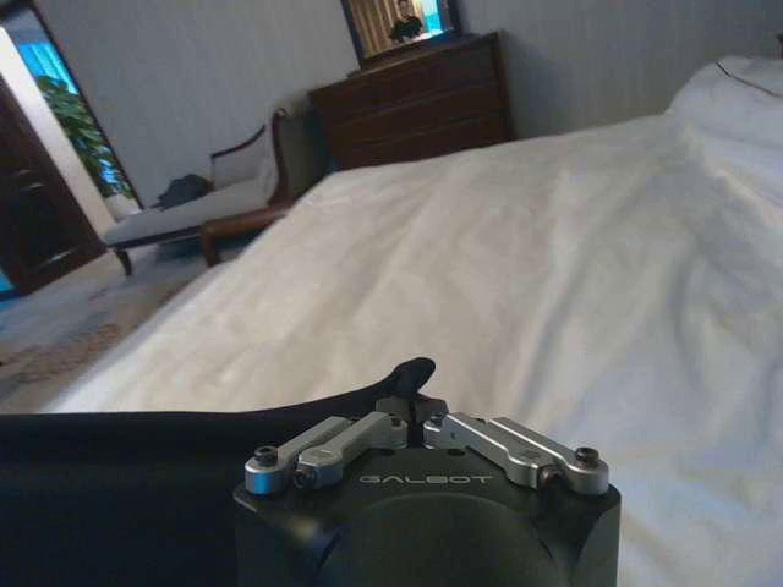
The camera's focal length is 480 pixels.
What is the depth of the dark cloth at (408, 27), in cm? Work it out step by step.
True size ≈ 20.4 cm
Endpoints: (390, 34), (421, 23)
Size in the image = sqrt((421 - 390)^2 + (34 - 23)^2) = 33 px
Depth = focal length * true size / size in the image = 480 * 20.4 / 33 = 296.7 cm
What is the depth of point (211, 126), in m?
3.667
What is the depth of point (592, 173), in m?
0.927
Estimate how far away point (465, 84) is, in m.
2.639
